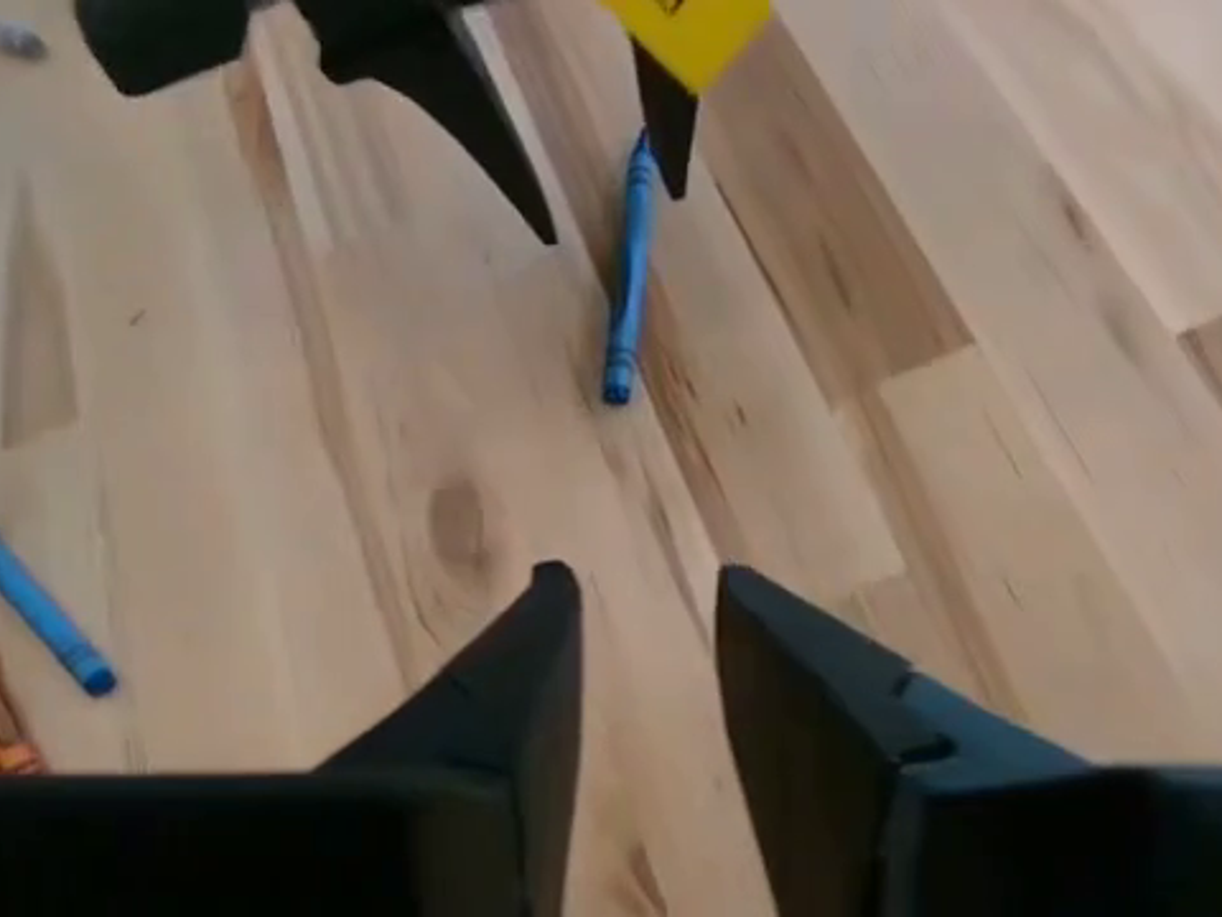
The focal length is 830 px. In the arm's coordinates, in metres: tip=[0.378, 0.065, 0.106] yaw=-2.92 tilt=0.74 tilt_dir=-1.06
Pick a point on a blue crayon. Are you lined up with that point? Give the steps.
Blue crayon: pixel (14, 582)
Going straight down, the gripper lands at: (732, 673)
Offset right in the image ≈ -0.223 m
Offset up in the image ≈ 0.030 m
Image right, in the arm's axes = (cos(yaw), sin(yaw)) = (cos(-2.92), sin(-2.92)) = (-0.976, -0.220)
Image up, in the arm's axes = (-sin(yaw), cos(yaw)) = (0.220, -0.976)
Move = offset right × image right + offset up × image up = -0.223 × (-0.976, -0.220) + 0.030 × (0.220, -0.976) = (0.224, 0.020) m
Goal = tip + move = (0.378, 0.065) + (0.224, 0.020) = (0.602, 0.085) m
Distance to move = √(0.224² + 0.020²) = 0.225 m
Lined up (within 0.02 m)? 0.225 ≥ 0.02, so no
